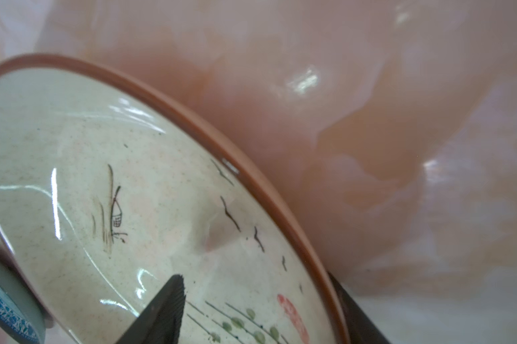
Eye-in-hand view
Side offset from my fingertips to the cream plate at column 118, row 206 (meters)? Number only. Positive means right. -0.066
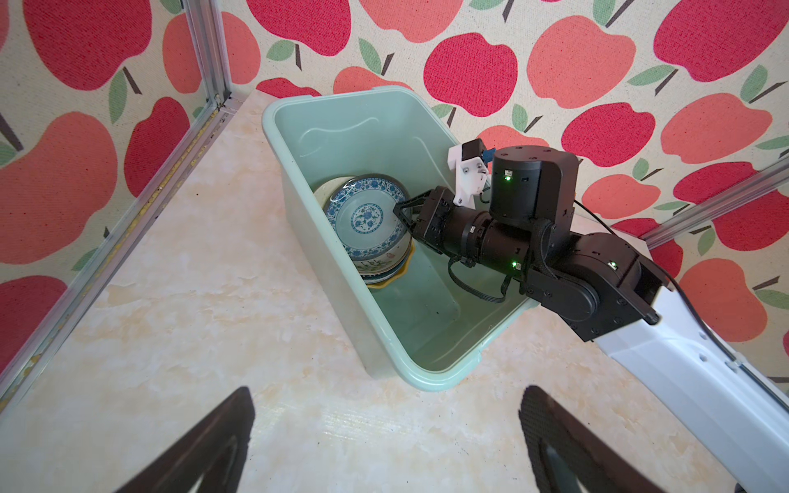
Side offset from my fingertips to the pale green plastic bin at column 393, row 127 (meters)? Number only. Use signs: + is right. +0.014
